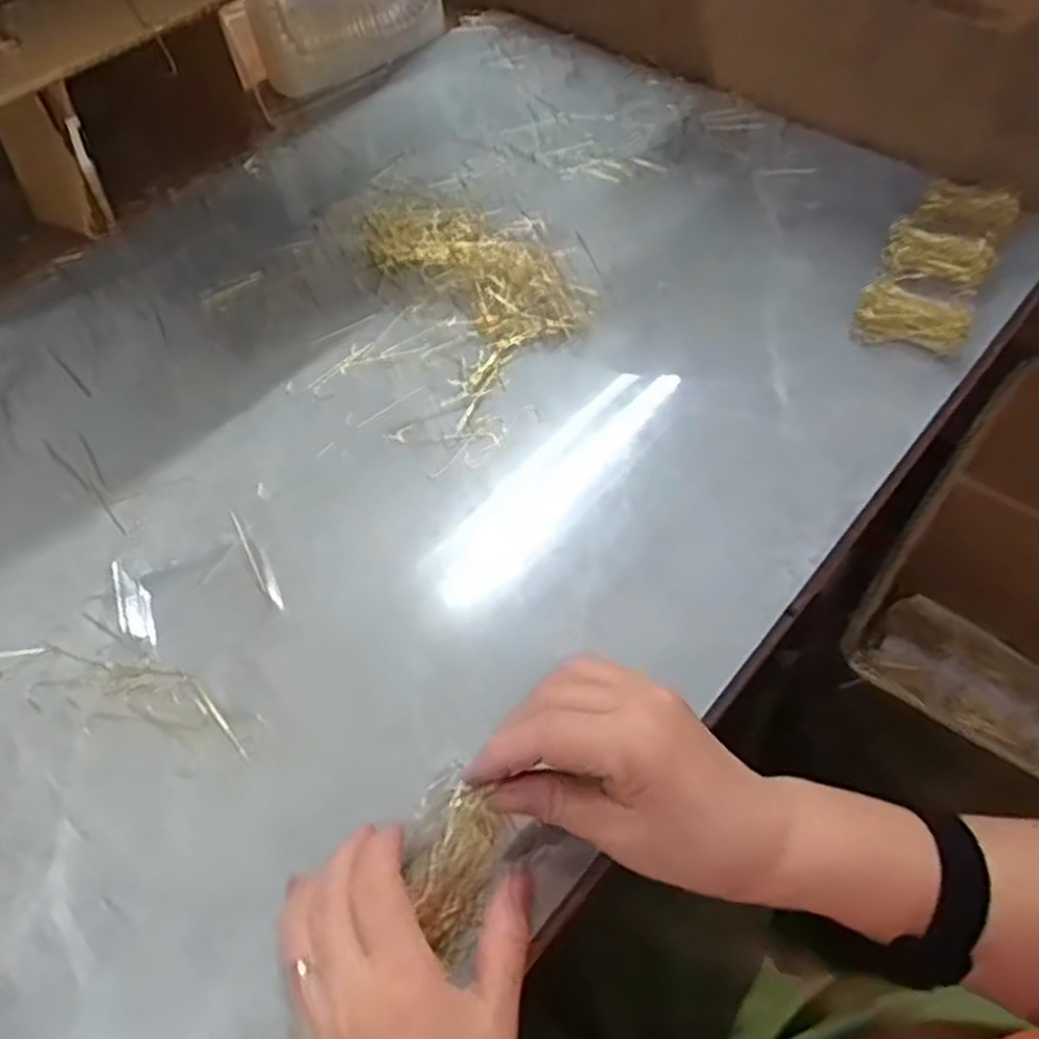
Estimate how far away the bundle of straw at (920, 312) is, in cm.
54.6
